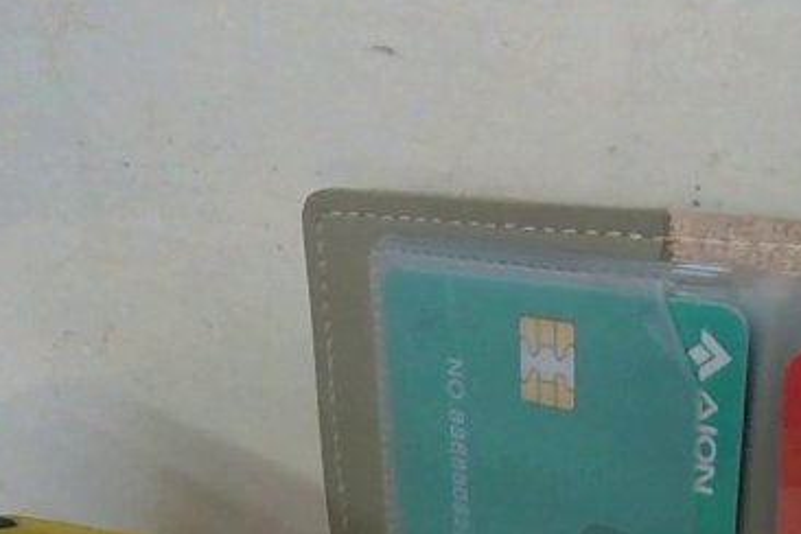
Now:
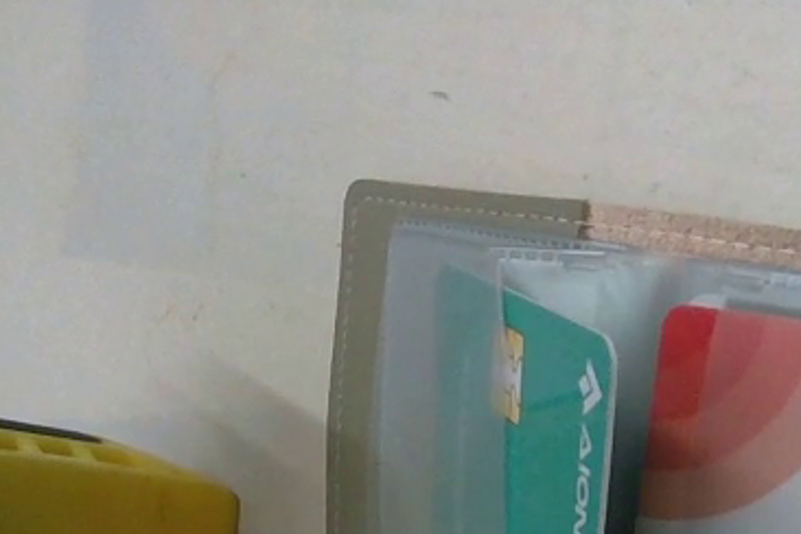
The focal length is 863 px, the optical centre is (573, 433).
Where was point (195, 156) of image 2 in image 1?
[52, 142]
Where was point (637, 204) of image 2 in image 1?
[697, 190]
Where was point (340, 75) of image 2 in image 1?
[229, 29]
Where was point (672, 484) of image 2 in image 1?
out of view
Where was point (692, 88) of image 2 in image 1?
[758, 31]
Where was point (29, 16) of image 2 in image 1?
out of view
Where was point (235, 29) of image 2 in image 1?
out of view
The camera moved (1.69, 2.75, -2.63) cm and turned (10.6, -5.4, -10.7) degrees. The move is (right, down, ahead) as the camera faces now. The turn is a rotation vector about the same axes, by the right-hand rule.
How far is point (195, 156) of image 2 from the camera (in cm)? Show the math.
Match in image 1: (52, 142)
Lens distortion: small
With the camera's turn undone = (52, 142) rotated by (-10.6, 5.4, 10.7) degrees = (221, 245)
Shift in y = 245 - 156 = 89 px
Pixels from centre = 245 - 433 = -188 px
Depth = (focal length * move down - pixels from centre * move ahead) / shift = (863 * 2.75 - (-188) * (-2.63)) / 89 = (2373.25 - 494.44) / 89 = 1878.81 / 89 = 21.1 cm
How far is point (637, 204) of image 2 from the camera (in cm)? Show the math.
Match in image 1: (697, 190)
Lens distortion: small
With the camera's turn undone = (697, 190) rotated by (-10.6, 5.4, 10.7) degrees = (804, 386)
Shift in y = 386 - 204 = 182 px
Pixels from centre = 386 - 433 = -47 px
Depth = (focal length * move down - pixels from centre * move ahead) / shift = (863 * 2.75 - (-47) * (-2.63)) / 182 = (2373.25 - 123.61) / 182 = 2249.64 / 182 = 12.4 cm
